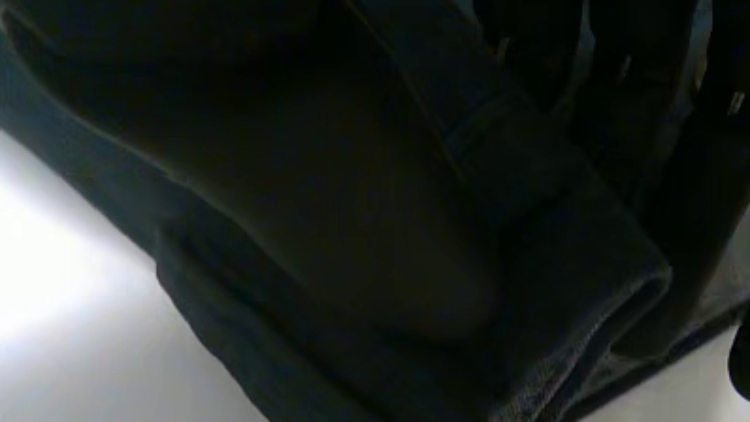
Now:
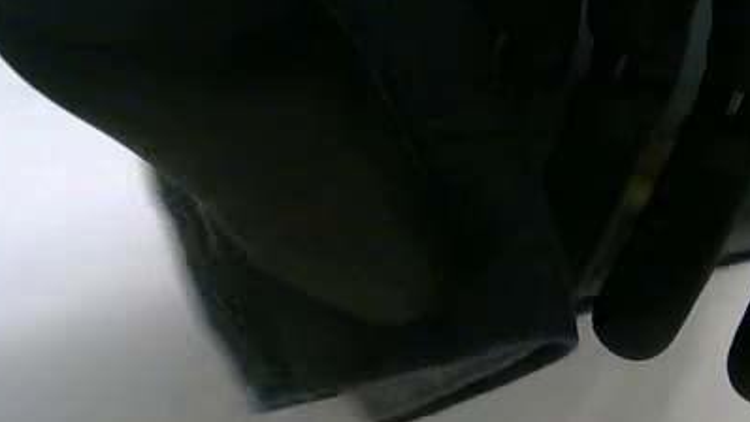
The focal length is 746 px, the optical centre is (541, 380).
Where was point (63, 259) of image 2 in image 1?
out of view
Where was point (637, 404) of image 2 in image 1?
out of view
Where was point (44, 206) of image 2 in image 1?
out of view
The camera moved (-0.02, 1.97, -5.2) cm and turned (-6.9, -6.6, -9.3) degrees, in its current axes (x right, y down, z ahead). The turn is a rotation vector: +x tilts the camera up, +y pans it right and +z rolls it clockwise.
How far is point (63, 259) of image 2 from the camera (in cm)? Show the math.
In image 1: out of view, so can't triangulate
Estimated depth ≈ 17.4 cm
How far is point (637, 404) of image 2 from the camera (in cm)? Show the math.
In image 1: out of view, so can't triangulate
Estimated depth ≈ 19.1 cm
